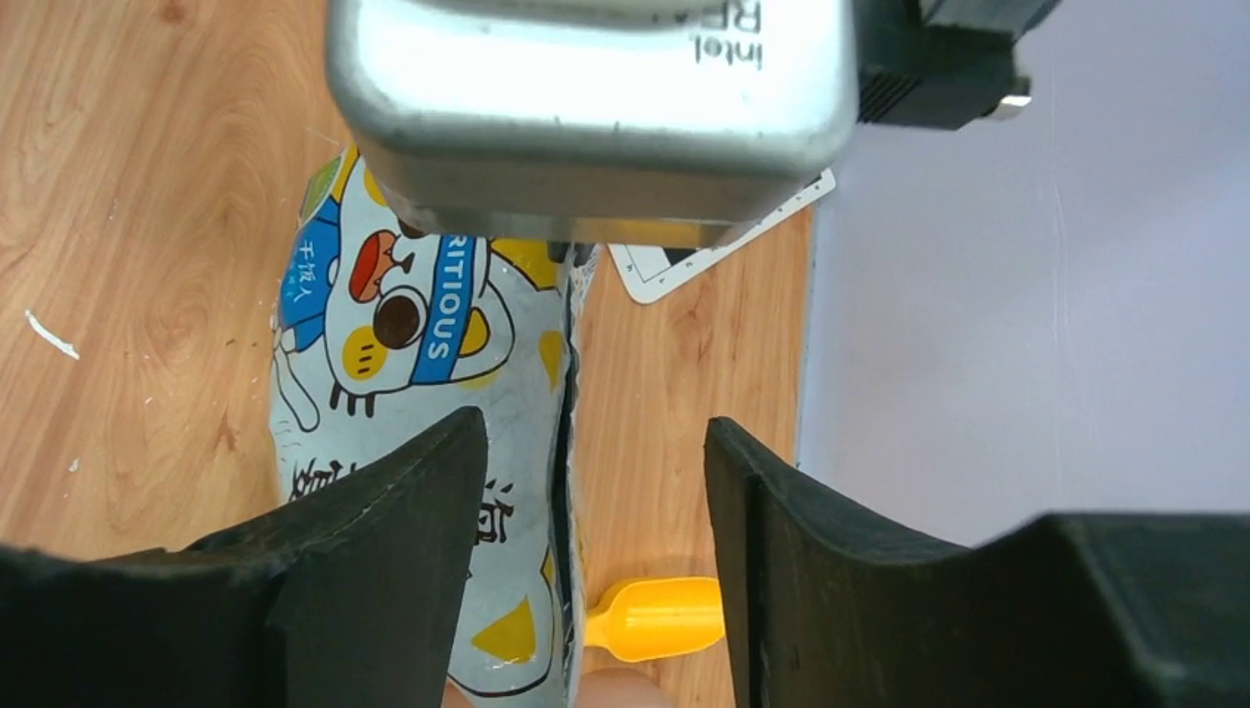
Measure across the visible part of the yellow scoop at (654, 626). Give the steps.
Real span ≈ 5.8 cm
Opposite edges: (652, 580), (656, 658)
Apparent span = √((656 − 652)² + (658 − 580)²) = 78 px
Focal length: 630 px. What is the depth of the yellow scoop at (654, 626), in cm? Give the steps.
Depth = focal length × real span ÷ apparent span = 630 × 5.8 ÷ 78 = 46.8 cm
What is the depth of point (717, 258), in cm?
62.2
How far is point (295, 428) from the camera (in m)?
0.28
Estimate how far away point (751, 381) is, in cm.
63.4
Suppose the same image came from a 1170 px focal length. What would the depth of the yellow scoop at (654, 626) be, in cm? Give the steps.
Depth = focal length × real span ÷ apparent span = 1170 × 5.8 ÷ 78 = 87.0 cm
